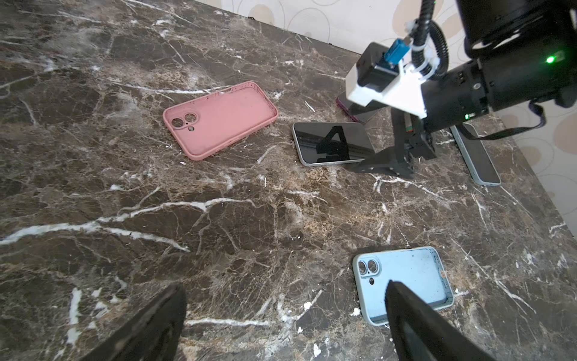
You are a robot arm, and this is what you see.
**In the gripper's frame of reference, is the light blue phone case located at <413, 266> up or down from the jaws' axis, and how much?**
You'd move 144 millimeters down.

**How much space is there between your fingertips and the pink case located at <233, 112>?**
Estimated at 260 millimeters.

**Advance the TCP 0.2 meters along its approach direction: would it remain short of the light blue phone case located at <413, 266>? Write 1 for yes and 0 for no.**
0

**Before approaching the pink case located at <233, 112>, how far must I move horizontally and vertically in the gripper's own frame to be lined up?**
Shift 73 millimeters left and 38 millimeters up.

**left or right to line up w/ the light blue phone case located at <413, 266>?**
Right, no doubt.

